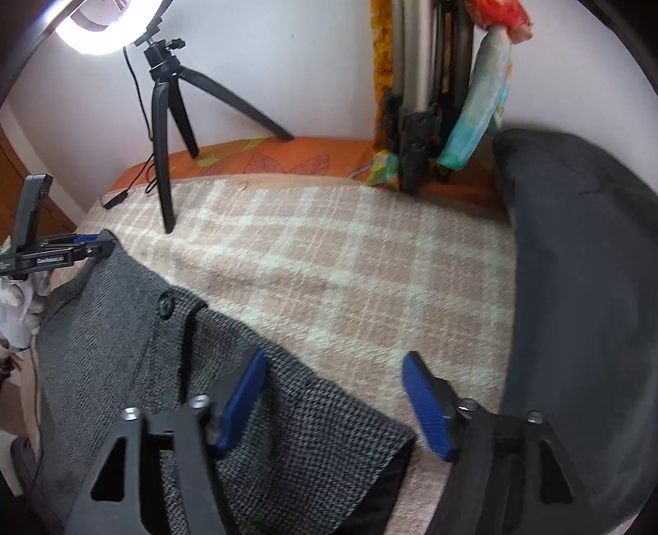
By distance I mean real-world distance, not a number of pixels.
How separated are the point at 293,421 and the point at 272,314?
2.77 inches

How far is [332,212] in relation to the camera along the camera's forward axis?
18.2cm

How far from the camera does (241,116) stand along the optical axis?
0.25 metres

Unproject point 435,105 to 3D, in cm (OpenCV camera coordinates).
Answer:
(6.3, -11.0, 11.7)

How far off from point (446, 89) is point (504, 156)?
2.28 inches

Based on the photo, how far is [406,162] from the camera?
6.10 inches

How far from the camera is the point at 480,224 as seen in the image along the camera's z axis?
0.16 m

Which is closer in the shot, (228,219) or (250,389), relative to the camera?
(250,389)

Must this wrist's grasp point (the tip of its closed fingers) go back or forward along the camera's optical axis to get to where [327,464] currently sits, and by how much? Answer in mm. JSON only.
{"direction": "back", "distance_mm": 46}

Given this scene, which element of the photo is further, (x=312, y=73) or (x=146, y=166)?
(x=146, y=166)

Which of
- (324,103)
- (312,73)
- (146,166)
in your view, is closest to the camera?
(312,73)

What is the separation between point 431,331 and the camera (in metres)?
0.13

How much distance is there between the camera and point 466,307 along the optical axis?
5.23 inches

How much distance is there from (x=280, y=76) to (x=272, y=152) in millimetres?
90

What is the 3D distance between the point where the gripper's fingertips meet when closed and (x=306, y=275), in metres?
0.05

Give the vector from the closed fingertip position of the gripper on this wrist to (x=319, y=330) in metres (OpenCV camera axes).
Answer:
(-0.008, -0.011, 0.012)

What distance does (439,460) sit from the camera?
0.317 ft

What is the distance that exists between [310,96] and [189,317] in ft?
0.77

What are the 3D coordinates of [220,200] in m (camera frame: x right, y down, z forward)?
(-0.104, -0.078, 0.210)

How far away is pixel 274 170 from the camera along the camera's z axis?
23.0 centimetres

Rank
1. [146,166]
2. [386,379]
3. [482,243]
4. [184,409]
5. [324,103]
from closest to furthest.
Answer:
1. [184,409]
2. [386,379]
3. [482,243]
4. [324,103]
5. [146,166]

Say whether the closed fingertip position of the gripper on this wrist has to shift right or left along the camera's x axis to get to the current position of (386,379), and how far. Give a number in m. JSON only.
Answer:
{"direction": "right", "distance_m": 0.027}

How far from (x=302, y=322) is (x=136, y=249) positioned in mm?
213

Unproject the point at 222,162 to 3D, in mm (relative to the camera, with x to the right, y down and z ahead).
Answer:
(-135, -151, 265)

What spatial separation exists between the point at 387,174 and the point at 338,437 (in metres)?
0.16

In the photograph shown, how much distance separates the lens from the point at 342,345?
0.14 meters

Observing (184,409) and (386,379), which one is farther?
(386,379)
